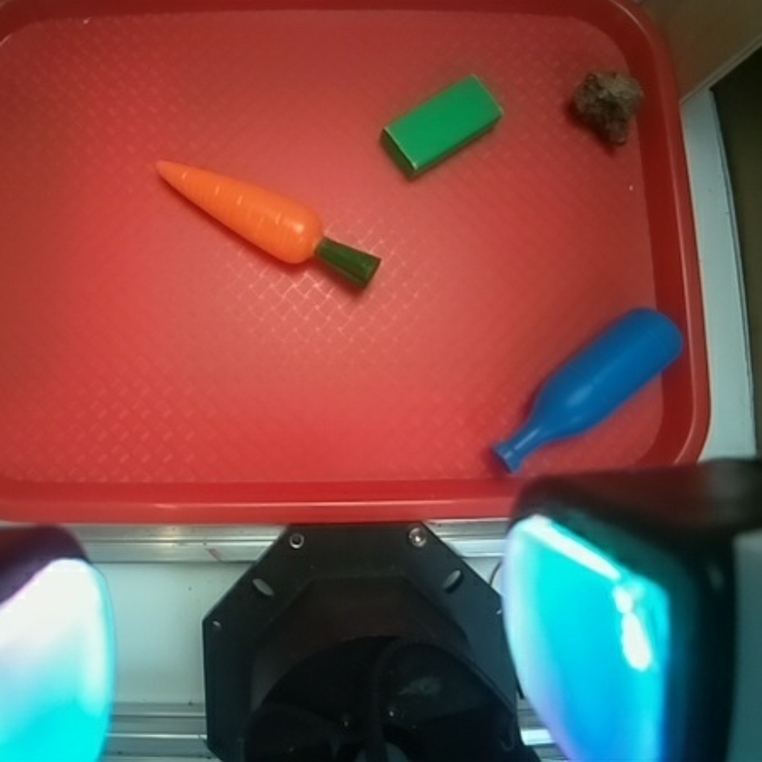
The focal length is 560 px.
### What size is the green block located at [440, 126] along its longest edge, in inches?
2.5

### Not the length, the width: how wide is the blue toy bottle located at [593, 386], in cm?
3.5

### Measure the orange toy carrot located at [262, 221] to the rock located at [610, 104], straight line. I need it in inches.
7.7

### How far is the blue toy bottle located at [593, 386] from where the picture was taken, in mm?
273

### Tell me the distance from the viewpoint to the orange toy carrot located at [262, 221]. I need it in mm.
280

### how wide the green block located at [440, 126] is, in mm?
31

